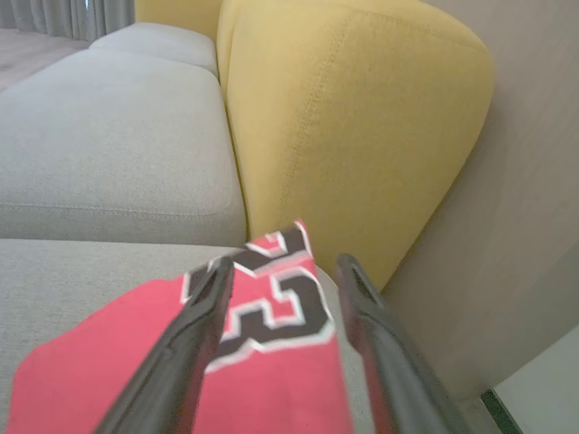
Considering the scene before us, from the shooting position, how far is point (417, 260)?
1.861 feet

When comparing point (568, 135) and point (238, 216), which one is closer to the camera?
point (568, 135)

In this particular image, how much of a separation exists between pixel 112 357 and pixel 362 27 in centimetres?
42.0

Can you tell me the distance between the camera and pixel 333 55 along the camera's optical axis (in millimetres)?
377

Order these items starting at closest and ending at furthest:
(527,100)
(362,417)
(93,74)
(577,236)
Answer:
(362,417)
(577,236)
(527,100)
(93,74)

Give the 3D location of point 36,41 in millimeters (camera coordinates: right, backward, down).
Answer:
(-2330, -2678, -1621)

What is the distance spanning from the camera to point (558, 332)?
45.4cm

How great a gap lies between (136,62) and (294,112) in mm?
1033

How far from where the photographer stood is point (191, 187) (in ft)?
1.736

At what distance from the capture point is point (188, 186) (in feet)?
1.723

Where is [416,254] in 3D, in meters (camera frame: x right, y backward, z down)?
(0.244, -0.571, 0.073)

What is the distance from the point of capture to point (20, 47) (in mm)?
2382

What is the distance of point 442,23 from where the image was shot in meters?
0.385

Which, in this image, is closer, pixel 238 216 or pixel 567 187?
pixel 567 187

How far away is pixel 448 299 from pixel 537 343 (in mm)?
159

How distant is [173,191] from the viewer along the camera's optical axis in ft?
1.639

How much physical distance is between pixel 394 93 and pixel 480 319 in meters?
0.352

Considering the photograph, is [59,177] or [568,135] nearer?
[568,135]

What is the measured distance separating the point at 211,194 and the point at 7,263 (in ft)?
0.998

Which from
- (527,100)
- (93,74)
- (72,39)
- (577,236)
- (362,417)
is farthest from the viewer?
(72,39)

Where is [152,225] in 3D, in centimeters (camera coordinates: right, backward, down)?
(-21.1, -45.2, 1.3)

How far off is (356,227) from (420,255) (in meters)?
0.178

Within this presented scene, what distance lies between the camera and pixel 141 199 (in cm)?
46.5
